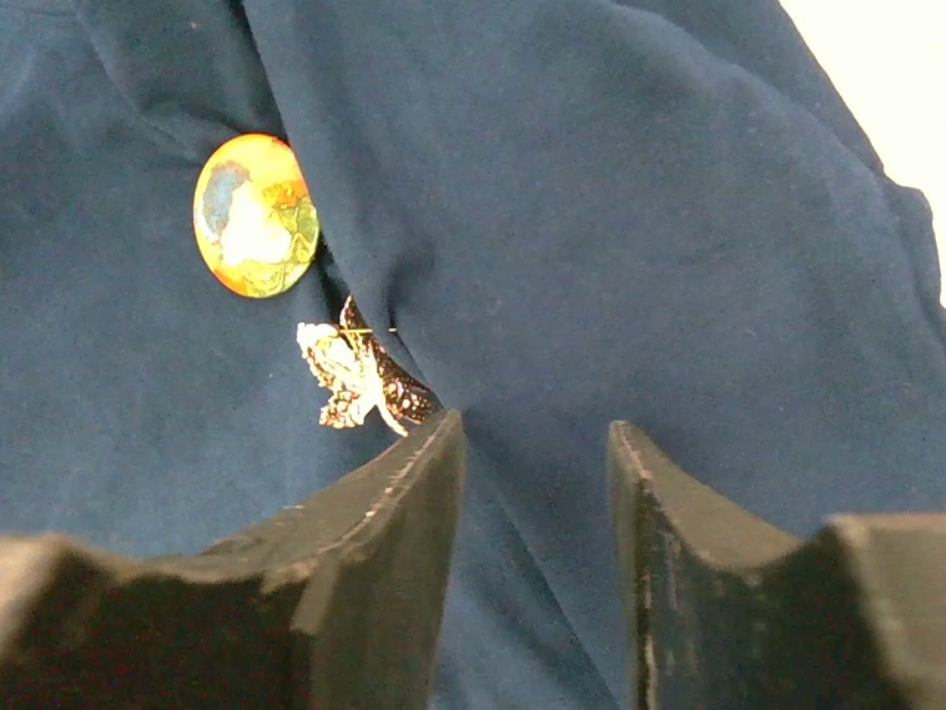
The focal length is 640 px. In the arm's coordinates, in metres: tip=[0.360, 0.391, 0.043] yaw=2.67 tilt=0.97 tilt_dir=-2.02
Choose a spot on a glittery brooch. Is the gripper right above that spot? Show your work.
Glittery brooch: at (359, 377)
Where the gripper would land: (539, 426)
Offset right in the picture ≈ -0.042 m
Offset up in the picture ≈ 0.011 m
Picture right, in the arm's axes = (cos(yaw), sin(yaw)) = (cos(2.67), sin(2.67)) = (-0.891, 0.454)
Picture up, in the arm's axes = (-sin(yaw), cos(yaw)) = (-0.454, -0.891)
Move = offset right * picture right + offset up * picture up = -0.042 * (-0.891, 0.454) + 0.011 * (-0.454, -0.891) = (0.032, -0.029) m
Target = tip + move = (0.360, 0.391) + (0.032, -0.029) = (0.392, 0.362) m
Length of the move = sqrt(0.032^2 + (-0.029)^2) = 0.043 m
Lined up (within 0.02 m)? 0.043 >= 0.02, so no
